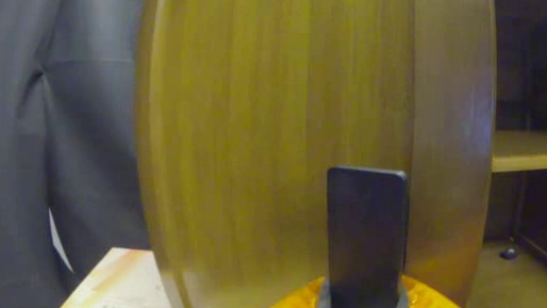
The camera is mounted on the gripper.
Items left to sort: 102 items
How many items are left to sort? There are 102 items left to sort.
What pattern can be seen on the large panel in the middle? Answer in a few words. Vertical wood grain
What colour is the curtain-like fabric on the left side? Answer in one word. Grey
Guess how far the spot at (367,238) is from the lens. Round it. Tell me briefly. 12 cm from the camera.
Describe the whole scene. A large brown wooden panel fills the middle of the view, with grey fabric hanging to its left and a shelf in shadow to its right. A dark, flat upright piece stands in front of the panel near the bottom, with bright orange on both sides of its base. Part of a pale surface shows at the lower left.
